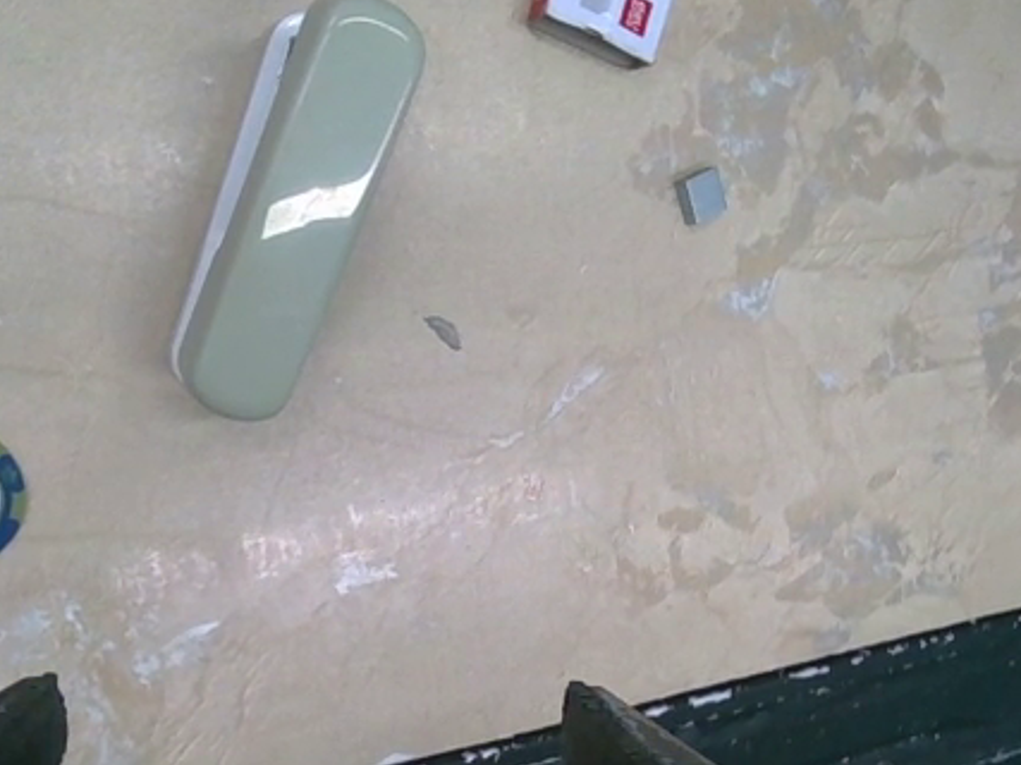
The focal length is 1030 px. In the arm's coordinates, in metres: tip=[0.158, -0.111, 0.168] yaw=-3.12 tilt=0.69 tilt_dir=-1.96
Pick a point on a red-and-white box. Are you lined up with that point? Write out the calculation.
Red-and-white box: pixel (572, 13)
Going straight down, the gripper lands at: (156, 504)
Offset right in the picture ~ 0.117 m
Offset up in the picture ~ 0.139 m
Picture right, in the arm's axes = (cos(yaw), sin(yaw)) = (cos(-3.12), sin(-3.12)) = (-1.000, -0.022)
Picture up, in the arm's axes = (-sin(yaw), cos(yaw)) = (0.022, -1.000)
Move = offset right * picture right + offset up * picture up = 0.117 * (-1.000, -0.022) + 0.139 * (0.022, -1.000) = (-0.114, -0.142) m
New position = tip + move = (0.158, -0.111) + (-0.114, -0.142) = (0.044, -0.253) m
Length of the move = sqrt((-0.114)**2 + (-0.142)**2) = 0.182 m
Lined up (within 0.02 m)? 0.182 >= 0.02, so no
